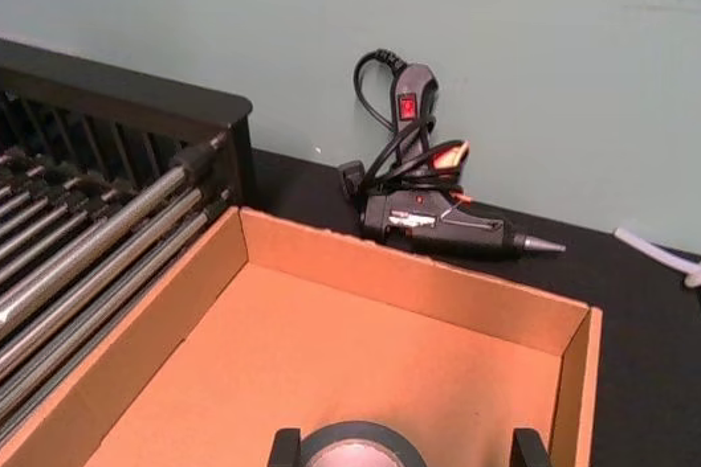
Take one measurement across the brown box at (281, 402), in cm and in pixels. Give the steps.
Physical span ≈ 21.7 cm
Endpoints: (43, 405), (594, 399)
Span in pixels = √((594 - 43)² + (405 - 399)²) = 551 px
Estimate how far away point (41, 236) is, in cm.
31.7
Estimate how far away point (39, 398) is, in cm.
20.9
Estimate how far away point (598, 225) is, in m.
0.352
